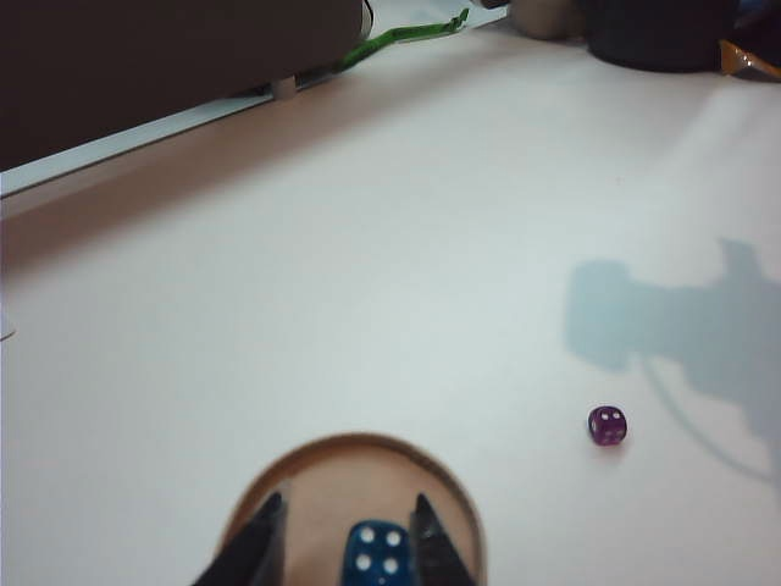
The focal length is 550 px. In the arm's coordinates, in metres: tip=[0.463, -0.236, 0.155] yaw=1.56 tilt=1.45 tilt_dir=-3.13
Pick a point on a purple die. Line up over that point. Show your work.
Purple die: at (605, 420)
Where the gripper would land: (352, 540)
Offset right in the image ≈ 0.084 m
Offset up in the image ≈ 0.103 m
Image right, in the arm's axes = (cos(yaw), sin(yaw)) = (cos(1.56), sin(1.56)) = (0.011, 1.000)
Image up, in the arm's axes = (-sin(yaw), cos(yaw)) = (-1.000, 0.011)
Move = offset right * image right + offset up * image up = 0.084 * (0.011, 1.000) + 0.103 * (-1.000, 0.011) = (-0.102, 0.085) m
New position = tip + move = (0.463, -0.236) + (-0.102, 0.085) = (0.361, -0.151) m
Distance to move = sqrt((-0.102)^2 + 0.085^2) = 0.133 m
Lined up already (within 0.02 m)? 0.133 >= 0.02, so no
